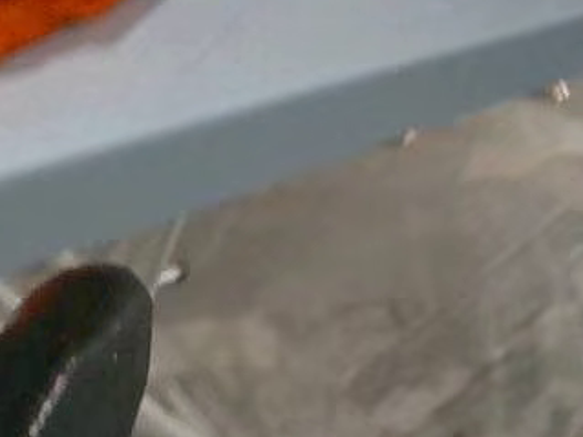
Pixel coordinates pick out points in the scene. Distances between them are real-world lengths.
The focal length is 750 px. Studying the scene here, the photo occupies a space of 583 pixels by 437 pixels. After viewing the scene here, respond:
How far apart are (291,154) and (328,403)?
0.808m

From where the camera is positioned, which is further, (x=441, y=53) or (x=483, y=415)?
(x=483, y=415)

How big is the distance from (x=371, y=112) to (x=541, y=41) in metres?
0.122

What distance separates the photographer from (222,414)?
1045 mm

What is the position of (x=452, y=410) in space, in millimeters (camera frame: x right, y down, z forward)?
(236, 282, 1059)

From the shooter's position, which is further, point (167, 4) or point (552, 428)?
point (552, 428)

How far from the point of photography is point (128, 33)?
35.3cm

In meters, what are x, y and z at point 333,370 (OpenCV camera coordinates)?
(0.064, 0.232, 1.118)

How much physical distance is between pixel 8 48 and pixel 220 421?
800mm

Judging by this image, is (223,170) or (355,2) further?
(355,2)

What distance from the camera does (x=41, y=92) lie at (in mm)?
304

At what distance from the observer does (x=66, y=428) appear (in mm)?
70

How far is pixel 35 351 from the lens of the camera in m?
0.074

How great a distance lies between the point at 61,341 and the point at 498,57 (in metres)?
0.338

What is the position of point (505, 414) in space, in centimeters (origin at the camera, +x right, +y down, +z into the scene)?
(31.5, 28.9, 105.9)

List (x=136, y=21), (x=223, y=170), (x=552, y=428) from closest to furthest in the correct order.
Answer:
(x=223, y=170) < (x=136, y=21) < (x=552, y=428)

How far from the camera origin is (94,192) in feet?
0.884

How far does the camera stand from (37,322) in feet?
0.261

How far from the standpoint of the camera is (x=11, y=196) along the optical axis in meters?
0.253

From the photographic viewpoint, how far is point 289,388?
1085 millimetres

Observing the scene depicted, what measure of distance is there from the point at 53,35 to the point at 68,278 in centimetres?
28.2

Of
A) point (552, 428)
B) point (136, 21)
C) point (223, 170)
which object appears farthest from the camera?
point (552, 428)

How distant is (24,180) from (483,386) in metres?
0.963
